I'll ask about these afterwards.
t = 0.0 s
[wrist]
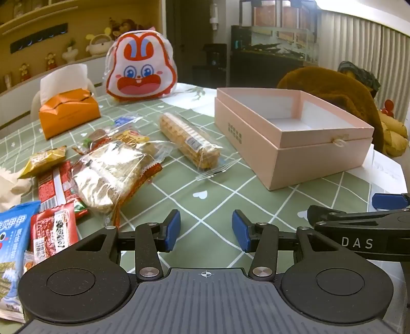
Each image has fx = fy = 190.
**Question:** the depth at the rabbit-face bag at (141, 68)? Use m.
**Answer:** About 0.45 m.

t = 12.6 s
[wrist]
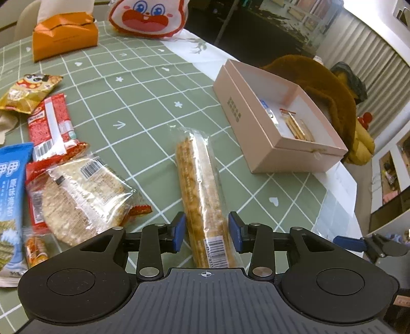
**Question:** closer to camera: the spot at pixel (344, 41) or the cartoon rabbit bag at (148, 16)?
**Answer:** The cartoon rabbit bag at (148, 16).

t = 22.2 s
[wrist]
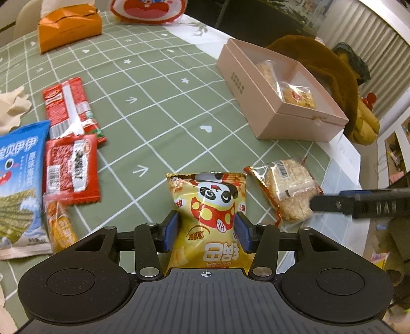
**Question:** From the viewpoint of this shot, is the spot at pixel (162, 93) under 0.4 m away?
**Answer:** Yes.

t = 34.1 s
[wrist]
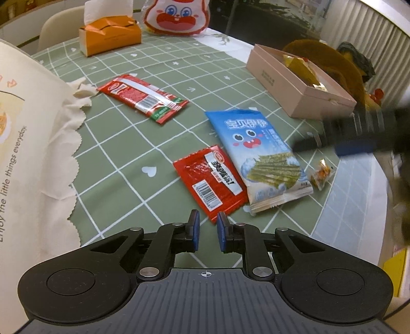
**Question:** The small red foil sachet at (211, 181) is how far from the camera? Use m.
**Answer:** About 0.19 m.

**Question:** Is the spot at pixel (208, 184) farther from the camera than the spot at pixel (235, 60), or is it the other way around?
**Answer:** The spot at pixel (235, 60).

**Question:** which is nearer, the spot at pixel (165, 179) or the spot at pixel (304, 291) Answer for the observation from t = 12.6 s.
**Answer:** The spot at pixel (304, 291).

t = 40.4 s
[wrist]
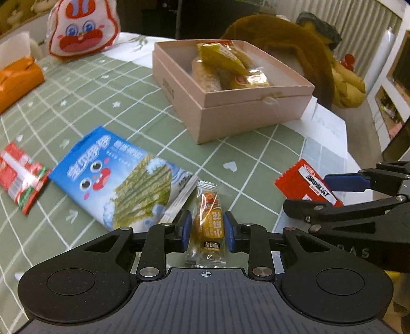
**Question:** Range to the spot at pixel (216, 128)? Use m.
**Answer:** About 0.22 m.

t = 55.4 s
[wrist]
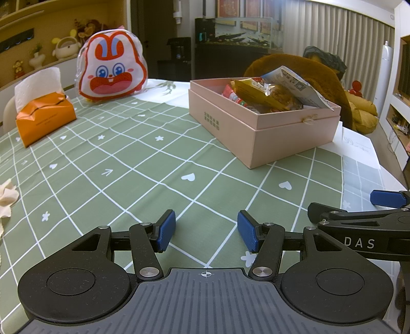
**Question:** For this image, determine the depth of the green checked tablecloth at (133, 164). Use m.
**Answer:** About 0.24 m.

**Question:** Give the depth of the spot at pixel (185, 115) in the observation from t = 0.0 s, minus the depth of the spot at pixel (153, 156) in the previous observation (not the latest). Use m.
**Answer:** 0.21 m.

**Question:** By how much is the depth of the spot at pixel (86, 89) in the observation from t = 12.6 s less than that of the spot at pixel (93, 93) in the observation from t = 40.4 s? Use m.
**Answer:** 0.04 m.

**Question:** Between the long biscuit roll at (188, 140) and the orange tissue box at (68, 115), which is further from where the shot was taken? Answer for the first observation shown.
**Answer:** The orange tissue box.

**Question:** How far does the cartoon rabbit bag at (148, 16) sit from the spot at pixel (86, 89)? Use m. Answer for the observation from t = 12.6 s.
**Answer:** About 0.29 m.

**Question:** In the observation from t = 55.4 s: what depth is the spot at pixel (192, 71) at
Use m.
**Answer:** About 2.23 m.

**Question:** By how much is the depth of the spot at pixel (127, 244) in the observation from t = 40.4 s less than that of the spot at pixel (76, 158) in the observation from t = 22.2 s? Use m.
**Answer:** 0.08 m.

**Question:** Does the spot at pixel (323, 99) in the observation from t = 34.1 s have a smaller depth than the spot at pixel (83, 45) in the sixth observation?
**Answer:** Yes.

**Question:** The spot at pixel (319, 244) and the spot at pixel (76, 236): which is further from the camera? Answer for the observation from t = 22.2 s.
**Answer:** The spot at pixel (76, 236).

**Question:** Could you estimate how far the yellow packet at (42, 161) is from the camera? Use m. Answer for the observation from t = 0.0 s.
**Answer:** About 0.20 m.

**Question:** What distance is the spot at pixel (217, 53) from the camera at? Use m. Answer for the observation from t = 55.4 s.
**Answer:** About 1.91 m.

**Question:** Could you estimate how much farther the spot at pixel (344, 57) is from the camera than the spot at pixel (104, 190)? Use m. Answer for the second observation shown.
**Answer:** About 2.57 m.

